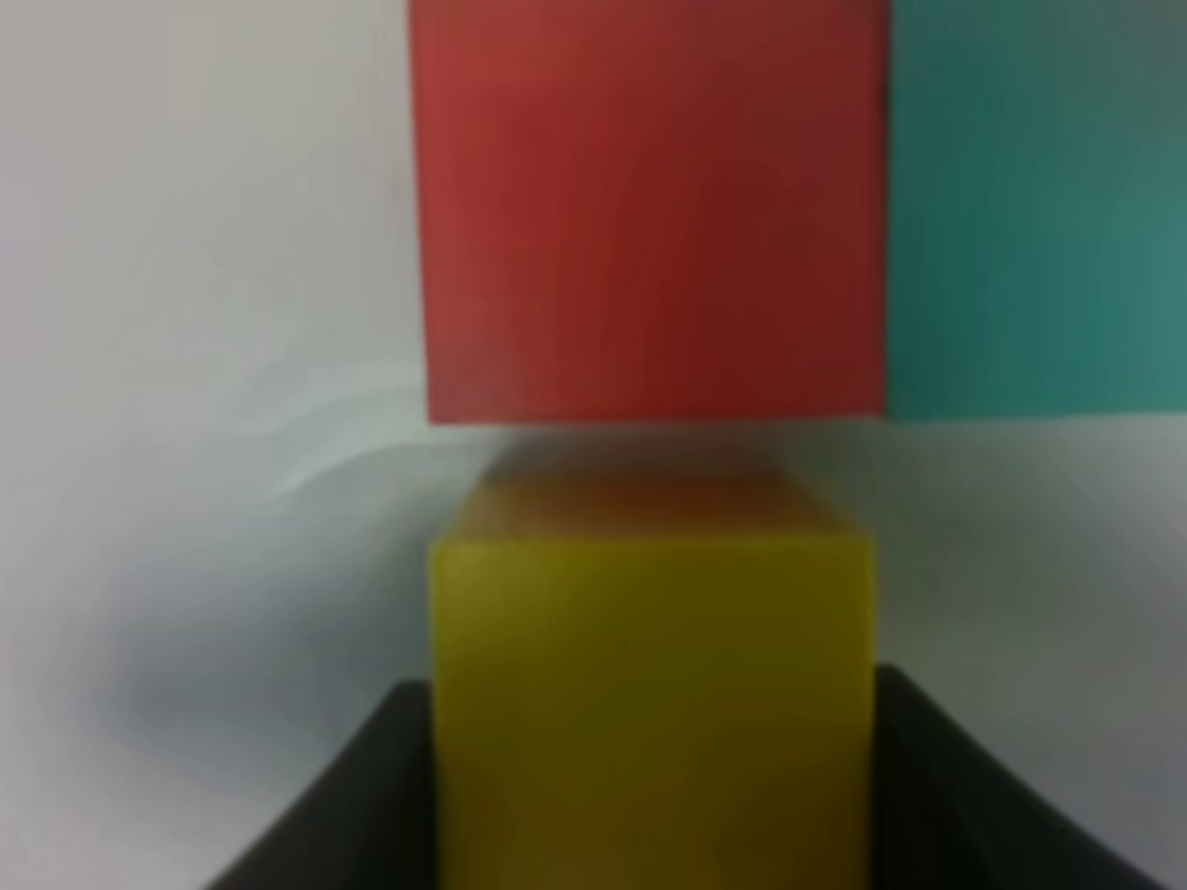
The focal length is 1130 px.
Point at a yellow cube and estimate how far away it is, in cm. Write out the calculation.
Position in the image: (651, 703)
Edge pixels: (433, 669), (874, 669)
Size in the image = 874 - 433 = 441 px
Physical size ~ 3.9 cm
Distance = focal length * physical size / size in the image = 1130 * 3.9 / 441 = 10.0 cm
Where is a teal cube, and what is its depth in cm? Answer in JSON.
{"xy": [1039, 206], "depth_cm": 10.0}
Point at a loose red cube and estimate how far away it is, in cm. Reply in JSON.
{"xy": [651, 206], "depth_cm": 10.1}
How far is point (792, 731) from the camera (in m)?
0.10
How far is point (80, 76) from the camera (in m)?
0.13
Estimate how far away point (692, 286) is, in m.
0.10
